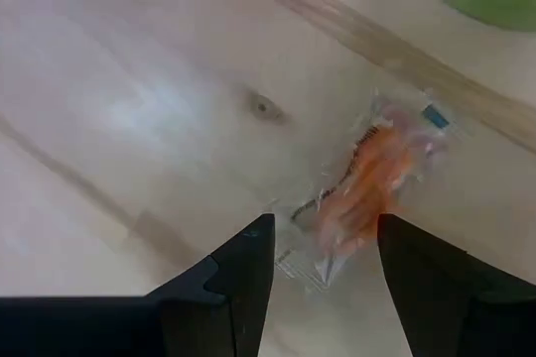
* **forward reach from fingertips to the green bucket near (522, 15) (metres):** 0.02
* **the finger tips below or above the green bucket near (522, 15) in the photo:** below
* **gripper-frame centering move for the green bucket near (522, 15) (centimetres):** 6 to the right / 7 up
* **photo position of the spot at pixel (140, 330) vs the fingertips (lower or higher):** lower
